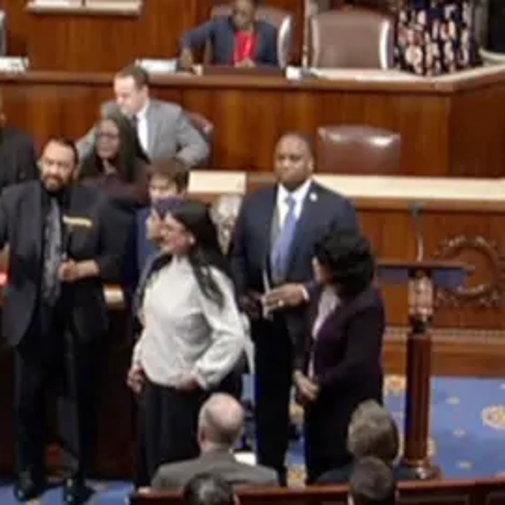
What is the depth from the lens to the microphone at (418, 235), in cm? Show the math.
Edges: (415, 202), (419, 261)
Physical size across the view ≈ 27.1 cm
Apparent size = √((419 - 415)² + (261 - 202)²) = 59 px
Focal length ≈ 3760 px
Distance = focal length · physical size / apparent size = 3760 · 27.1 / 59 = 1727.1 cm
